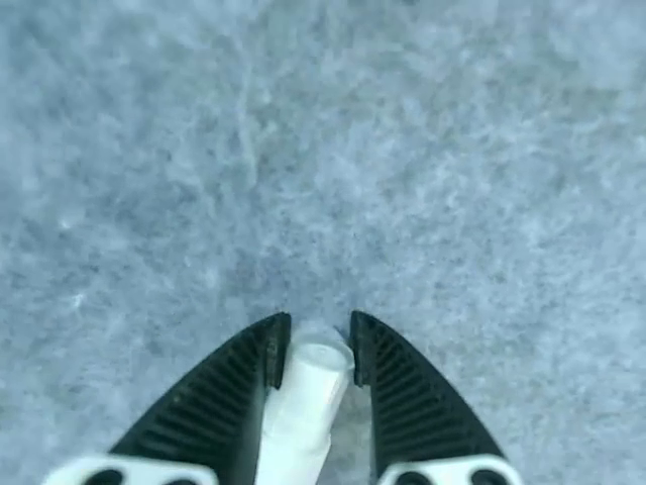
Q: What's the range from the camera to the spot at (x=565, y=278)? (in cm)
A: It's 11.8 cm away.
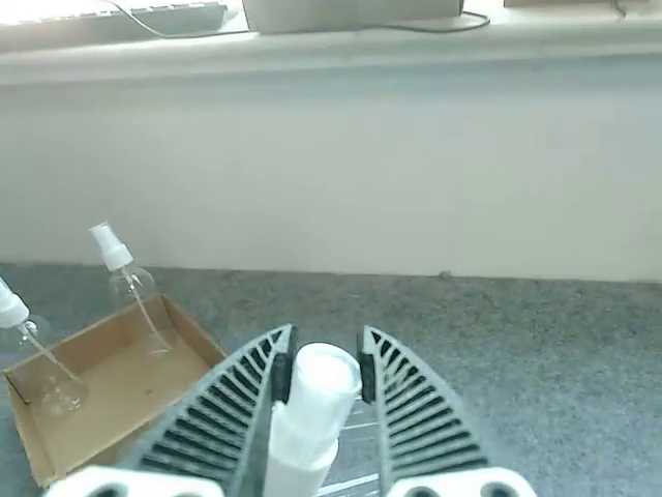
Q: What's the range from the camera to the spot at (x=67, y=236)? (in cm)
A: It's 61.0 cm away.
